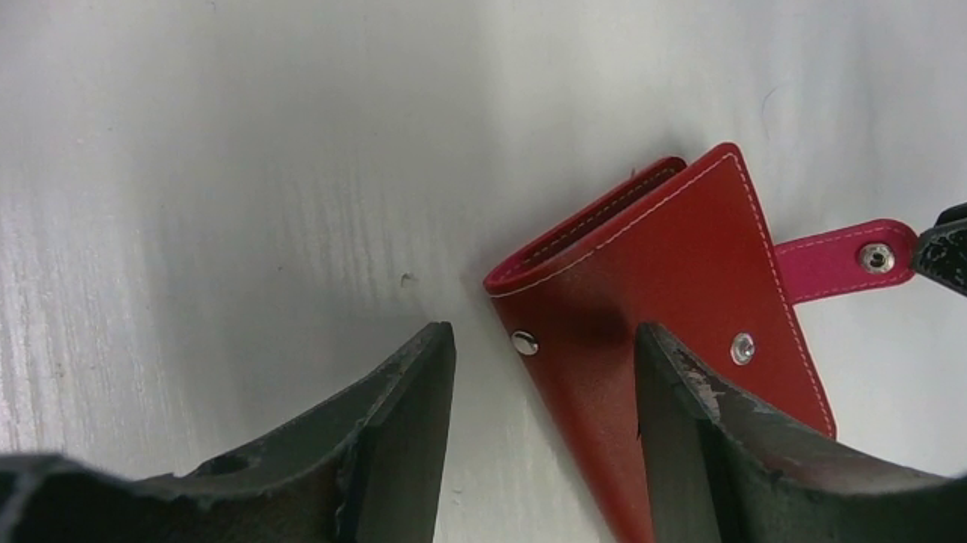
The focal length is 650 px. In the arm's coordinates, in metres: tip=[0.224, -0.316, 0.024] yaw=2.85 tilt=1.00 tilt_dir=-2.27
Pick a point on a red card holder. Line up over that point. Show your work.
Red card holder: at (663, 257)
Spot straight below the gripper: (539, 335)
Error right in the picture ~ 0.031 m
Error up in the picture ~ 0.018 m
Picture right, in the arm's axes = (cos(yaw), sin(yaw)) = (cos(2.85), sin(2.85)) = (-0.958, 0.287)
Picture up, in the arm's axes = (-sin(yaw), cos(yaw)) = (-0.287, -0.958)
Move = error right * picture right + error up * picture up = 0.031 * (-0.958, 0.287) + 0.018 * (-0.287, -0.958) = (-0.035, -0.008) m
Target = tip + move = (0.224, -0.316) + (-0.035, -0.008) = (0.189, -0.324) m
Distance to move = sqrt((-0.035)**2 + (-0.008)**2) = 0.036 m
Lined up before moving (within 0.02 m)? 0.036 >= 0.02, so no
